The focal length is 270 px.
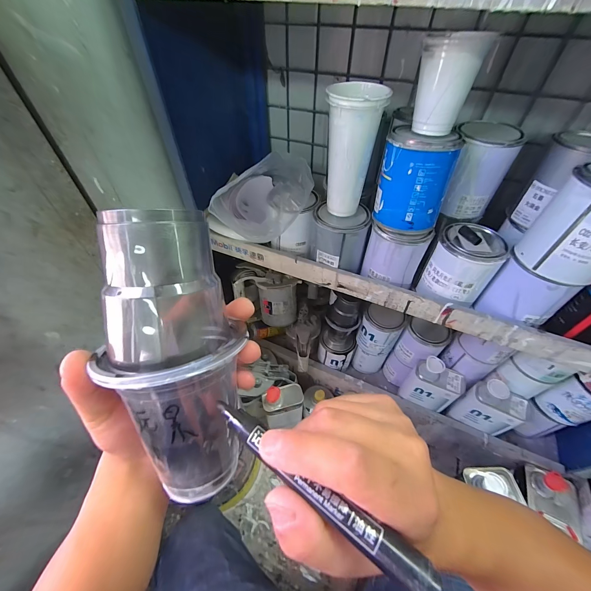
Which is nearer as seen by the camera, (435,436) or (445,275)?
(445,275)

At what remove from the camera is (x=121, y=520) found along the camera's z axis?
21.7 cm

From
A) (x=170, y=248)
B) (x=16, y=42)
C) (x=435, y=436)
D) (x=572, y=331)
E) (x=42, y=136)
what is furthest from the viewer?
(x=435, y=436)

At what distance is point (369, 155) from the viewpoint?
0.411 meters

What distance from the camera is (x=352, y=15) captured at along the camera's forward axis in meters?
0.465

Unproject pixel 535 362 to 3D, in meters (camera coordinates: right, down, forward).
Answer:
(0.510, 0.141, 0.572)

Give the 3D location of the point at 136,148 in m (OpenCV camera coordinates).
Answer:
(-0.255, -0.237, 0.433)

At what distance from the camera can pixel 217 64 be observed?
546 mm

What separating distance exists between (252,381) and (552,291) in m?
0.456

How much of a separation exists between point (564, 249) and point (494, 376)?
1.463ft

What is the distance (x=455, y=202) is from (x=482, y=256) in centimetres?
12.0

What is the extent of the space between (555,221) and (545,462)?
25.32 inches

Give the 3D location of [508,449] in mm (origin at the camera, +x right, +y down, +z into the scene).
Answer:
(547, 394, 690)

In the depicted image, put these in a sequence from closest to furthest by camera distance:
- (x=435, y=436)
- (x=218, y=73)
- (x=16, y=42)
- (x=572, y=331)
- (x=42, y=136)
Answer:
(x=16, y=42)
(x=42, y=136)
(x=572, y=331)
(x=218, y=73)
(x=435, y=436)

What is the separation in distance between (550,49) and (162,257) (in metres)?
0.623

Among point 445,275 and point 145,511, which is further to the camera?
point 445,275

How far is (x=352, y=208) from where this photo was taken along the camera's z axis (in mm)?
478

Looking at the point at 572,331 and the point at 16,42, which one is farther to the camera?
the point at 572,331

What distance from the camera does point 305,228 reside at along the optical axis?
1.791ft

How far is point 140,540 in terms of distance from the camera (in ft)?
0.743

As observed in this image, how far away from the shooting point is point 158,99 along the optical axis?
1.344 feet

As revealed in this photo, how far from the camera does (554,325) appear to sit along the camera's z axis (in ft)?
1.528

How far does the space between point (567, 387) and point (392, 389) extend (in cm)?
40.1
